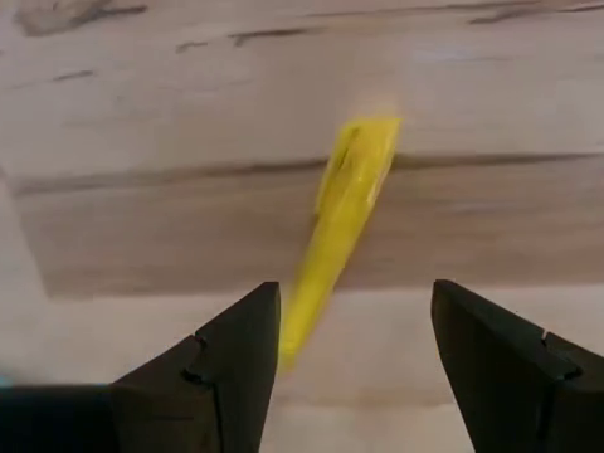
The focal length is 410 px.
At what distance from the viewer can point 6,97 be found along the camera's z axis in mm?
110

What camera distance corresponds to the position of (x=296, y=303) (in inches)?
5.28

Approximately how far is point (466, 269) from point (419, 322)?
0.025 metres

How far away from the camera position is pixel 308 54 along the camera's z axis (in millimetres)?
104

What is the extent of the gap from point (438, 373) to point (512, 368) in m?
0.090

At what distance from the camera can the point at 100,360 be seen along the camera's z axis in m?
0.150

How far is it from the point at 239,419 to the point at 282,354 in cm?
7.3

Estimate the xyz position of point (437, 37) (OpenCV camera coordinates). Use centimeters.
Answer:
(3.4, -4.8, 10.1)

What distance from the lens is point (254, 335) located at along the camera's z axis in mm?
79

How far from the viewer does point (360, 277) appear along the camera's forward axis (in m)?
0.133

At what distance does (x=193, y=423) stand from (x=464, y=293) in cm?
6.7

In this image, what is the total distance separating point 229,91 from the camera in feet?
0.355

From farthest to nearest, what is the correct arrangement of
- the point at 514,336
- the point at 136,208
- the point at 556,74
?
1. the point at 136,208
2. the point at 556,74
3. the point at 514,336

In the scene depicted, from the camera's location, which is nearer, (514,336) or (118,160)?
(514,336)

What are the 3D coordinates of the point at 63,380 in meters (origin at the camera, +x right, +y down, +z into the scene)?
(-0.089, 0.058, 0.155)

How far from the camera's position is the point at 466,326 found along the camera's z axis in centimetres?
8.3

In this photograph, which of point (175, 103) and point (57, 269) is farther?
point (57, 269)
